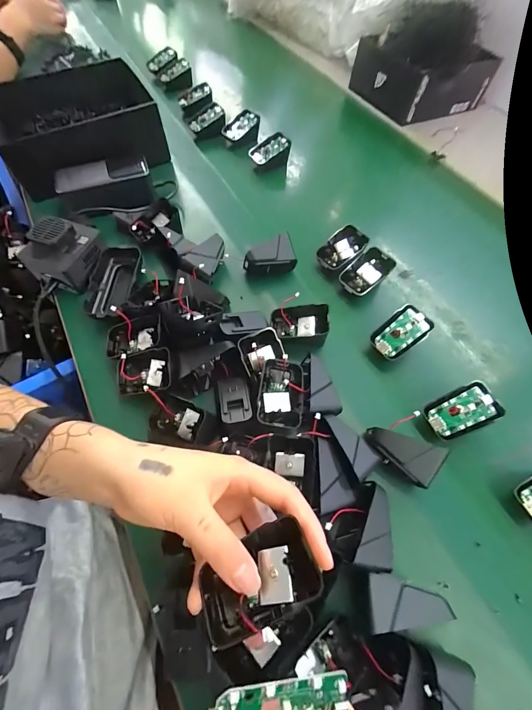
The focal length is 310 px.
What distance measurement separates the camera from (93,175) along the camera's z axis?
1.484 ft

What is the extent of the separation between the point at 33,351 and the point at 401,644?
1.685 feet

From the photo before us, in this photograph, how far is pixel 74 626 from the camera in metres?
0.253

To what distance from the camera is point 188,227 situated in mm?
527

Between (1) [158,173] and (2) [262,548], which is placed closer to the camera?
(2) [262,548]

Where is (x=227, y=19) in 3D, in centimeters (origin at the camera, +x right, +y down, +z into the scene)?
(-12.1, -105.3, 99.0)

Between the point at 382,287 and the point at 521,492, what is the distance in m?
0.281

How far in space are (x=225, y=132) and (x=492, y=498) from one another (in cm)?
68.9

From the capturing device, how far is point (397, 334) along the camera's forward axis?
373 mm

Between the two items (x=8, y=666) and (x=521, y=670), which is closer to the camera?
(x=8, y=666)

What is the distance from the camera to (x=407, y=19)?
2.063 ft

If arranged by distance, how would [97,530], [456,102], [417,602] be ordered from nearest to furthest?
1. [417,602]
2. [97,530]
3. [456,102]

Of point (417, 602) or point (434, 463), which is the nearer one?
point (417, 602)

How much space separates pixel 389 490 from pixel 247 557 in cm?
17.9

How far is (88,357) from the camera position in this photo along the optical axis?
378 millimetres

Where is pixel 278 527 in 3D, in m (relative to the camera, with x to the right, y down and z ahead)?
(0.008, 0.105, 0.192)

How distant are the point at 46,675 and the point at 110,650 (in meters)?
0.059

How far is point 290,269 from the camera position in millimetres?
431

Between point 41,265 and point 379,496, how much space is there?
0.457 m

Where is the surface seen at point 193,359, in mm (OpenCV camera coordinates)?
(-75, 5, 325)

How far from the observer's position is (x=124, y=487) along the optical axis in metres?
0.195

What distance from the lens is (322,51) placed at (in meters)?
0.832

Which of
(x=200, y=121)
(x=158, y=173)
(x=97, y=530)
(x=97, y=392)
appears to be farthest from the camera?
(x=200, y=121)
